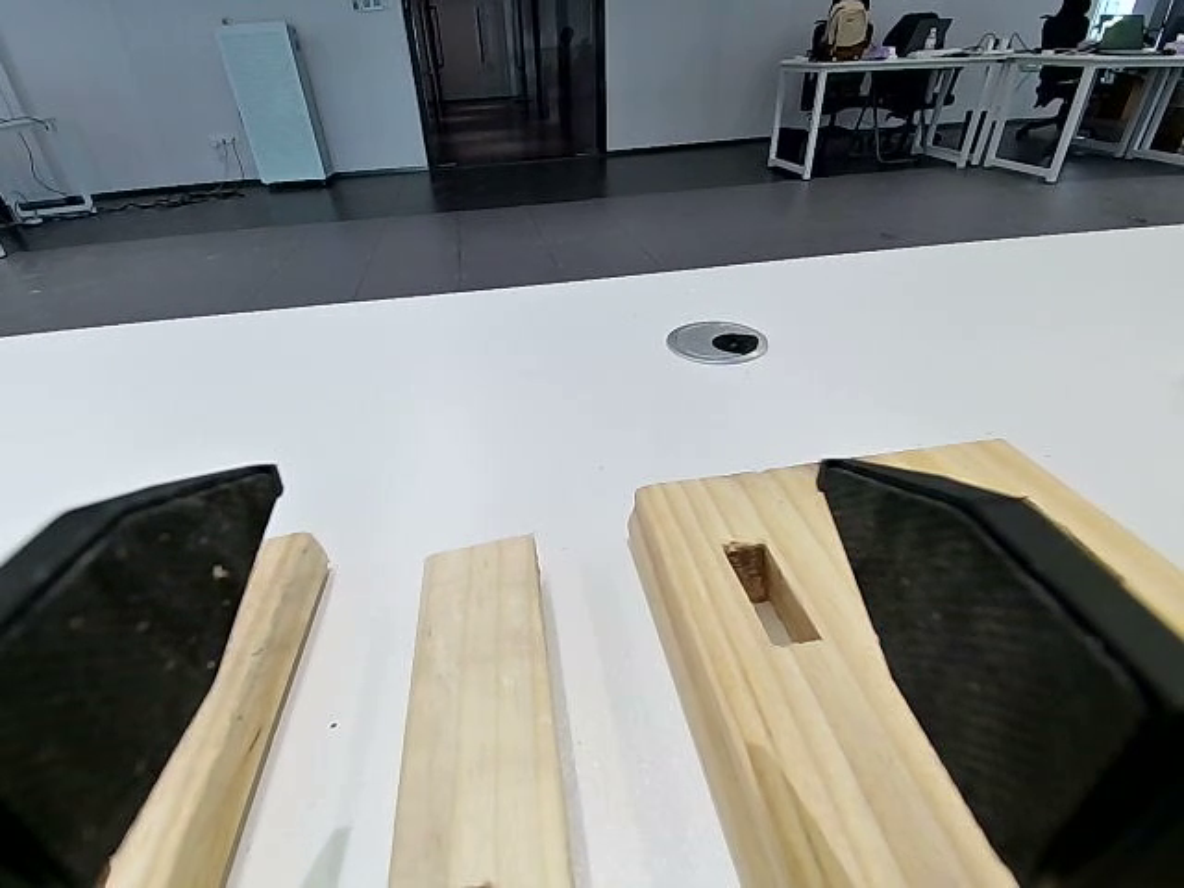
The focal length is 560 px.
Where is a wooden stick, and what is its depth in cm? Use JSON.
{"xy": [182, 837], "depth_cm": 12.1}
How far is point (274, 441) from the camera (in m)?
0.300
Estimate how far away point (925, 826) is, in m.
0.115
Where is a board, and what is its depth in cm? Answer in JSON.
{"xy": [478, 814], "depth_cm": 12.5}
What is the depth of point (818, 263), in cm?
50.7
